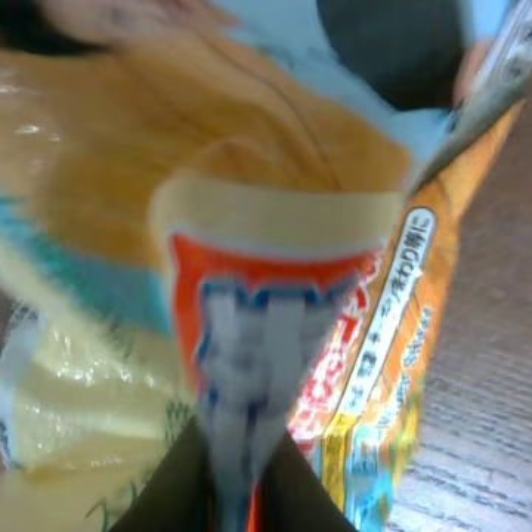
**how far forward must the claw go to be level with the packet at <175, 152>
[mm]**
55 mm.

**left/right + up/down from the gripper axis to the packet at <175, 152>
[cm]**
Left by 1.5 cm, then up by 4.5 cm.

